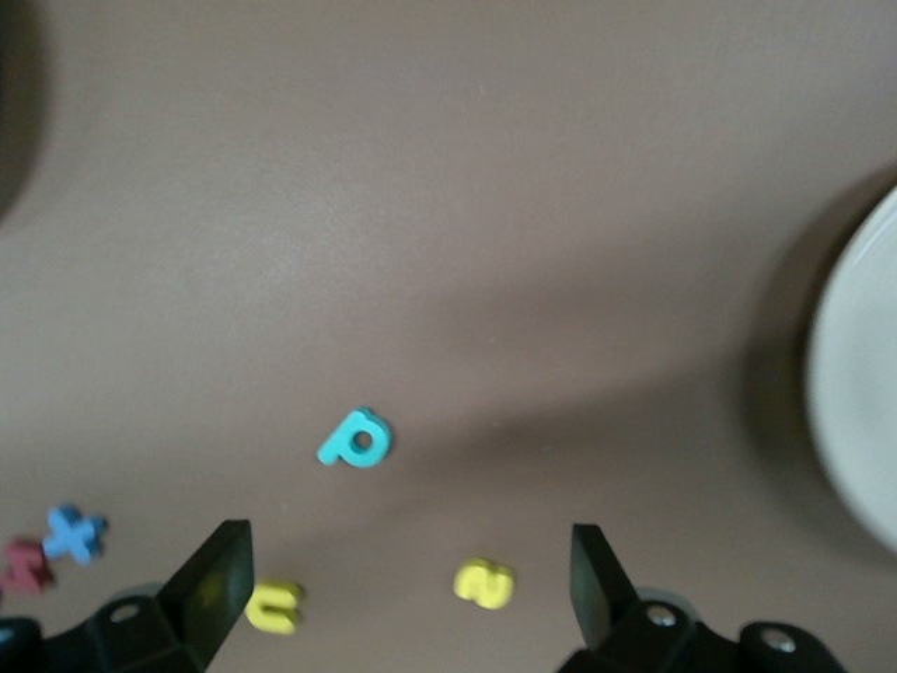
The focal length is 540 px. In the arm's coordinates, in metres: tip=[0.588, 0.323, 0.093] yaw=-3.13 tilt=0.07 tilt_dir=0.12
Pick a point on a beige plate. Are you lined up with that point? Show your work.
Beige plate: pixel (862, 407)
Where the gripper would land: (441, 438)
Offset right in the image ≈ 0.187 m
Offset up in the image ≈ 0.017 m
Image right, in the arm's axes = (cos(yaw), sin(yaw)) = (cos(-3.13), sin(-3.13)) = (-1.000, -0.012)
Image up, in the arm's axes = (-sin(yaw), cos(yaw)) = (0.012, -1.000)
Move = offset right × image right + offset up × image up = 0.187 × (-1.000, -0.012) + 0.017 × (0.012, -1.000) = (-0.187, -0.019) m
New position = tip + move = (0.588, 0.323) + (-0.187, -0.019) = (0.401, 0.304) m
Length of the move = √((-0.187)² + (-0.019)²) = 0.188 m
Lined up (within 0.02 m)? 0.188 ≥ 0.02, so no
